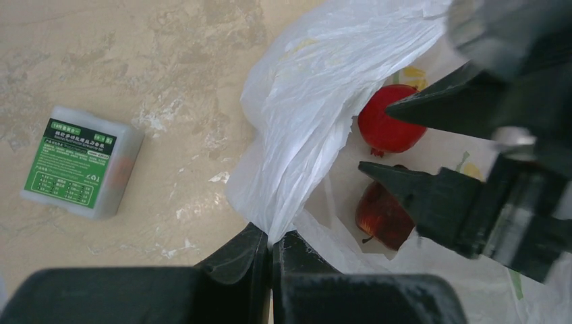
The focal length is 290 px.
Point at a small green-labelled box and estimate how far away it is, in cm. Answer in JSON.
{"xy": [81, 163], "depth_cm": 30.4}
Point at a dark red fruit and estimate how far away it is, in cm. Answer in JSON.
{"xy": [380, 214], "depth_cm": 30.2}
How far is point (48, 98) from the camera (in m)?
0.350
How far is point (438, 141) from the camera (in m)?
0.362
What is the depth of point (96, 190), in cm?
30.3
